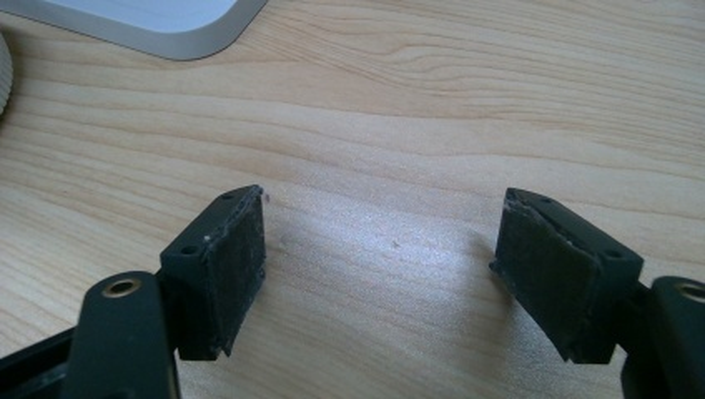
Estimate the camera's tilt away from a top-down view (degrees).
28
